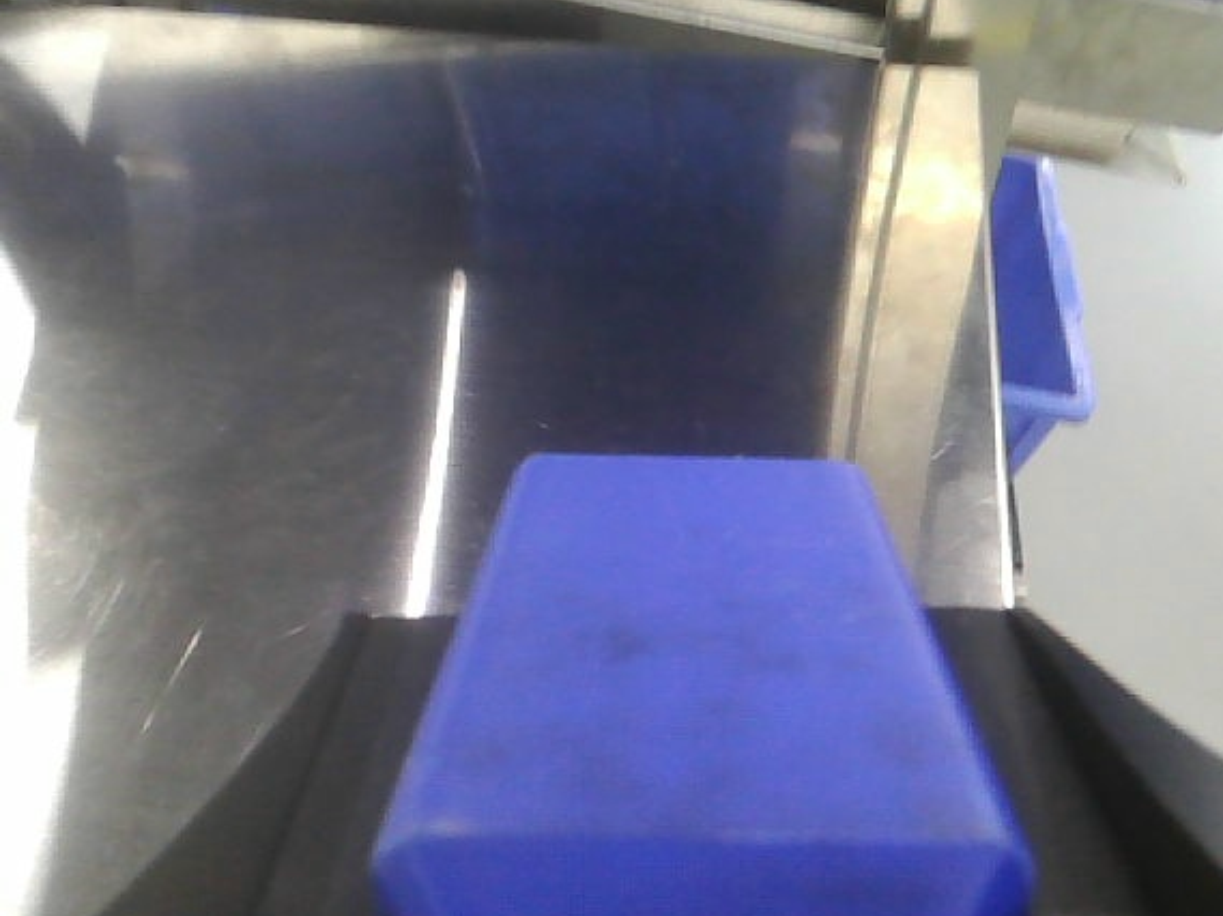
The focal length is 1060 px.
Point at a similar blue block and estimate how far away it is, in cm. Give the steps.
Position in the image: (695, 736)
Opposite edges: (430, 700), (959, 700)
Size in the image = 959 - 430 = 529 px
Actual size ~ 4.0 cm
Depth = focal length * actual size / size in the image = 1060 * 4.0 / 529 = 8.0 cm
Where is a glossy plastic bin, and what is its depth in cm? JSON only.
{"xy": [1028, 274], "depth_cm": 107.5}
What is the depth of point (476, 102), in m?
0.458
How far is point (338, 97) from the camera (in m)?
0.458
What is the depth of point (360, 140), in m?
0.438
